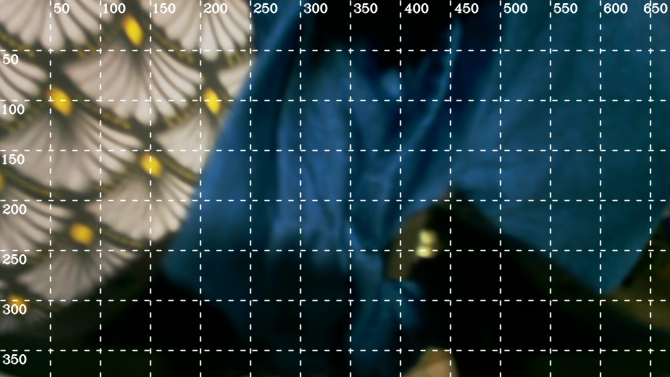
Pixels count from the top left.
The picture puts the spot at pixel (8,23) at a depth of 0.070 meters.
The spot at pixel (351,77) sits 0.085 meters from the camera.
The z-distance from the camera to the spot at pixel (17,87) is 0.074 meters.
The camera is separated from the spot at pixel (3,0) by 0.069 meters.
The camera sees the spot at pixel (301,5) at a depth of 0.079 meters.
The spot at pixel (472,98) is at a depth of 0.093 meters.
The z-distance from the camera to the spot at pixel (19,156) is 0.077 meters.
